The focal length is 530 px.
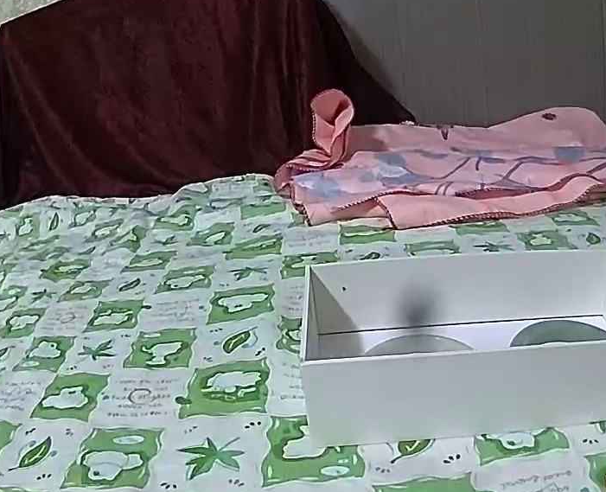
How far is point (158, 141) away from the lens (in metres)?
0.647

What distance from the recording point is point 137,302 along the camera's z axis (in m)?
0.381

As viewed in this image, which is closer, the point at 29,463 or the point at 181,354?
the point at 29,463

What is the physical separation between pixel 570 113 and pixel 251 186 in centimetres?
53.8

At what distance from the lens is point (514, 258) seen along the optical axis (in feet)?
0.924

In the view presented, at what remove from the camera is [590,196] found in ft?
1.594

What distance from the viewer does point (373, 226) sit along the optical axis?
458 millimetres

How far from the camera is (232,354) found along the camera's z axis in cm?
29.8

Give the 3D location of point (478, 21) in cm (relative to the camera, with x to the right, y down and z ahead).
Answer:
(27.7, -37.5, 77.6)

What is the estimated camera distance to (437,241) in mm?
414

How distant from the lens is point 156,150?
650 mm

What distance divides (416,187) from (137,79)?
0.373m

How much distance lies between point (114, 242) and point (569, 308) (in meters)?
0.410

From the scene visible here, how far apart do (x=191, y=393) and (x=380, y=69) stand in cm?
68.3

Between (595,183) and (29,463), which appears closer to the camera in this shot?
(29,463)

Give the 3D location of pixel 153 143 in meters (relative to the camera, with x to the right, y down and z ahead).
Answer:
(-0.184, -0.134, 0.647)

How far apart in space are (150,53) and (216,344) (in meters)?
0.447

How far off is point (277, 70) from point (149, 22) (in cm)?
16.8

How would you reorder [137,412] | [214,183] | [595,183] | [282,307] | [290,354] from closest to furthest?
[137,412]
[290,354]
[282,307]
[595,183]
[214,183]

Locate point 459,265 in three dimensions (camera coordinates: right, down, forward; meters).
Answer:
(0.085, 0.009, 0.284)

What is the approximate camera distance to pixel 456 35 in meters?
0.788

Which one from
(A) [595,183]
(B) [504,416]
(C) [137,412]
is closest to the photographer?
(B) [504,416]

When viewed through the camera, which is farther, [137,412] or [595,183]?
[595,183]
